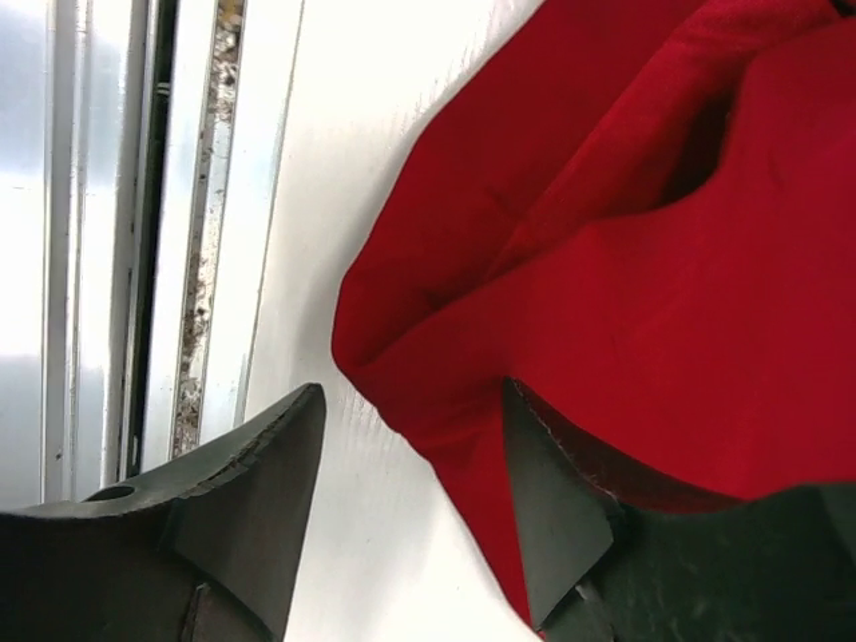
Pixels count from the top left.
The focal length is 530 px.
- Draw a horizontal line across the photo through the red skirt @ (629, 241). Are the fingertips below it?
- Yes.
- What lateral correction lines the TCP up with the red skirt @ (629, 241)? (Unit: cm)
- 6.6 cm right, approximately.
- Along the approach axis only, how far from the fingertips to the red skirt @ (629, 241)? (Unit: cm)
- That'd be 4.1 cm.
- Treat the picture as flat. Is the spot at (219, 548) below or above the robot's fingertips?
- The spot at (219, 548) appears below the robot's fingertips in the picture.
